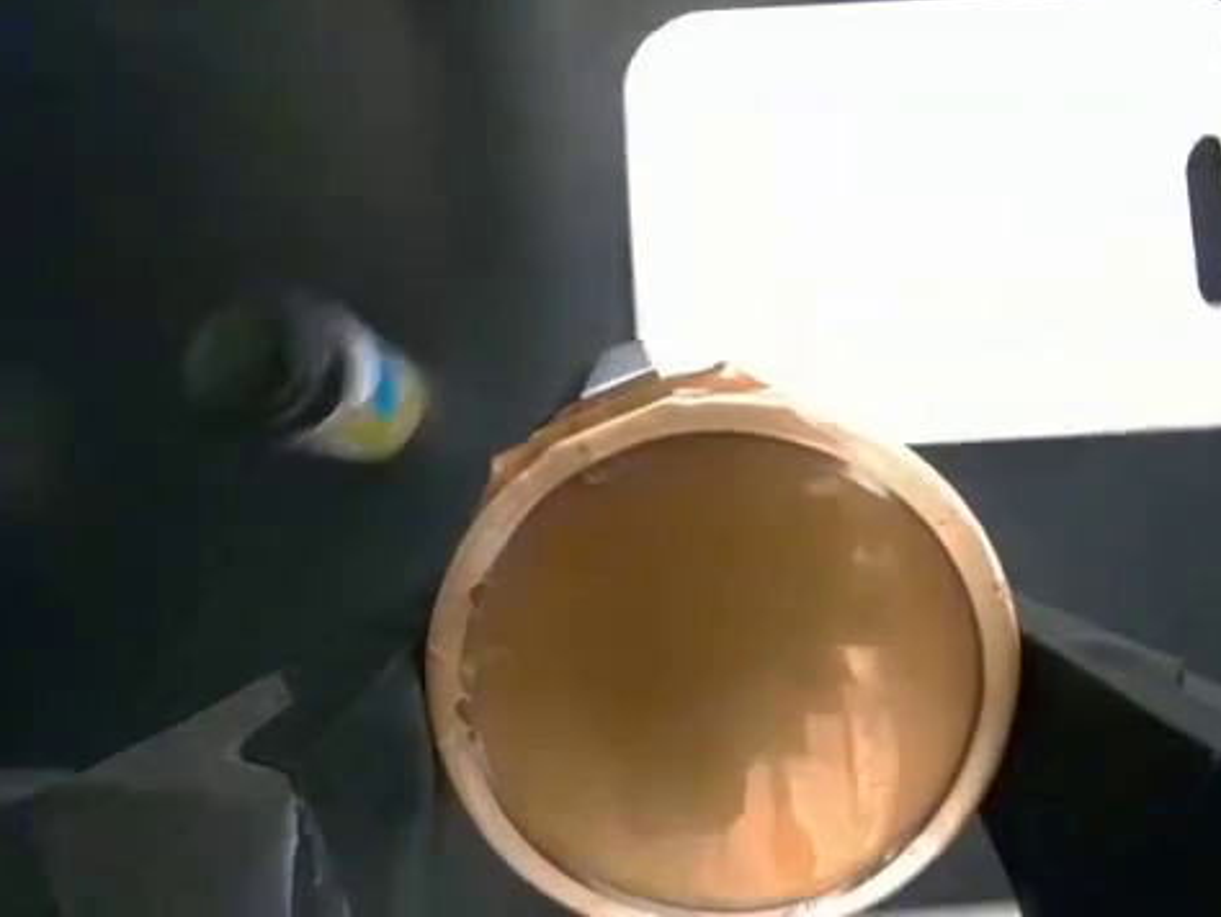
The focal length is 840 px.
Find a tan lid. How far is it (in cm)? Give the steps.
Position in the image: (722, 658)
Opposite edges: (431, 651), (1016, 651)
Span in the image = 1016 - 431 = 585 px
Physical span ≈ 5.6 cm
Depth = focal length · physical span / span in the image = 840 · 5.6 / 585 = 8.0 cm
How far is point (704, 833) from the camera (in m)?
0.082
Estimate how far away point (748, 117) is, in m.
0.300
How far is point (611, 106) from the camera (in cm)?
35.4
